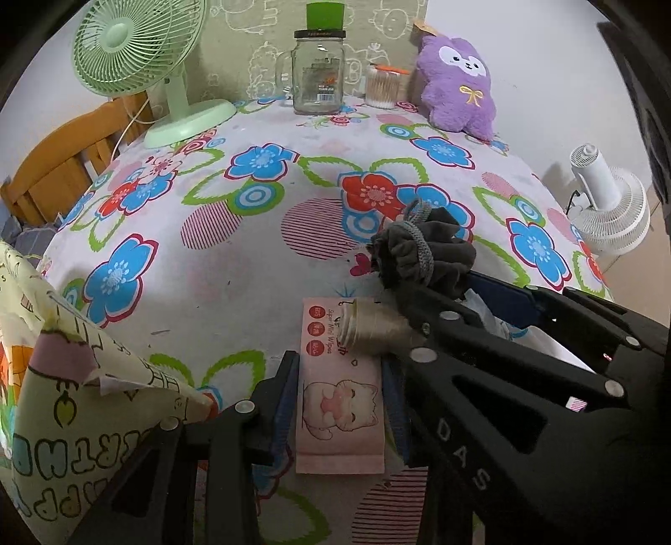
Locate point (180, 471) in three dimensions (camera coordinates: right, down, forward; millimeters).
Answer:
(-44, 50, 49)

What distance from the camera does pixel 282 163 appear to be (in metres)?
0.232

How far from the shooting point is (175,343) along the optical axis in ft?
0.423

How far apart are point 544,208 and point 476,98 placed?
0.209m

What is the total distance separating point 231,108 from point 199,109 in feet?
0.195

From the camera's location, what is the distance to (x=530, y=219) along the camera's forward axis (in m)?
0.213

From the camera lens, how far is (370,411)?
0.107m

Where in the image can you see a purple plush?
(457, 84)

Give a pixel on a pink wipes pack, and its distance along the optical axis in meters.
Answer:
[340,403], 0.109 meters

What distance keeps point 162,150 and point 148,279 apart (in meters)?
0.265

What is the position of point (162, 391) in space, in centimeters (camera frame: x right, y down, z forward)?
(-6.1, 3.4, 7.0)

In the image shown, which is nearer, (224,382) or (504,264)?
(224,382)

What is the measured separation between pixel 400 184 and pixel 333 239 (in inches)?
3.86

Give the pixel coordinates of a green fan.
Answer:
(139, 50)

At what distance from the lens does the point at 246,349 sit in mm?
131

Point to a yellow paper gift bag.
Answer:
(84, 398)

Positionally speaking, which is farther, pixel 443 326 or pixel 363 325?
pixel 363 325

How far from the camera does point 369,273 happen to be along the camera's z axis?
16.2 centimetres

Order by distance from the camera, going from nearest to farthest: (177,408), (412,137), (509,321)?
1. (177,408)
2. (509,321)
3. (412,137)

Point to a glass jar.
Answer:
[319,71]

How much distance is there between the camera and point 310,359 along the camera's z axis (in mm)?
120

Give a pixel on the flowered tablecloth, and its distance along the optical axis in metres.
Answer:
(252, 235), 0.175 metres

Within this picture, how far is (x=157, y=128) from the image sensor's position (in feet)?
0.942
